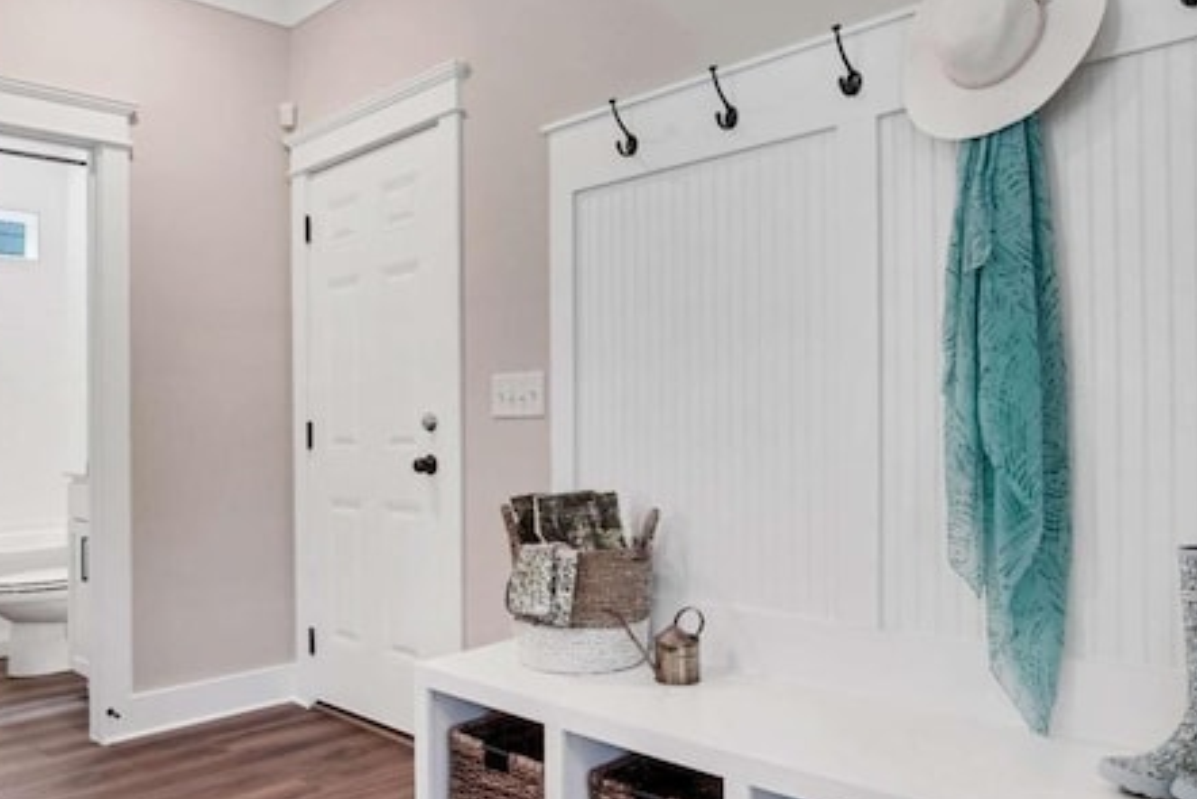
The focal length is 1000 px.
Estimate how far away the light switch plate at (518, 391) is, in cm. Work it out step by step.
Edges: (490, 395), (545, 395)
Physical size ≈ 15.3 cm
Size in the image = 545 − 490 = 55 px
Distance from the camera = focal length × physical size / size in the image = 1000 × 15.3 / 55 = 278.2 cm
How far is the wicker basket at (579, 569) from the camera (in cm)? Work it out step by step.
Edges: (503, 519), (657, 519)
Physical size ≈ 33.5 cm
Size in the image = 657 − 503 = 154 px
Distance from the camera = focal length × physical size / size in the image = 1000 × 33.5 / 154 = 217.5 cm
